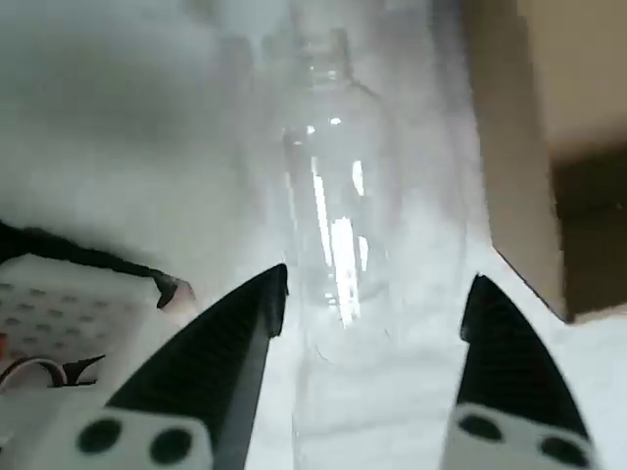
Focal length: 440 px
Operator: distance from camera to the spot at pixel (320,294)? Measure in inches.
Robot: 7.8 inches
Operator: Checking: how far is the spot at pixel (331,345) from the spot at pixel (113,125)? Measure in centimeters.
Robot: 13.1 centimeters
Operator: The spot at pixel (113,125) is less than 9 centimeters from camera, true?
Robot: no
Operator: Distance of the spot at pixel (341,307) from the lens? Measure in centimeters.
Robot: 20.0 centimeters
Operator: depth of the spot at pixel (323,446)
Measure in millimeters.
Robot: 229 millimeters
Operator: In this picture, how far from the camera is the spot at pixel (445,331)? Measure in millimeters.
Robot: 209 millimeters
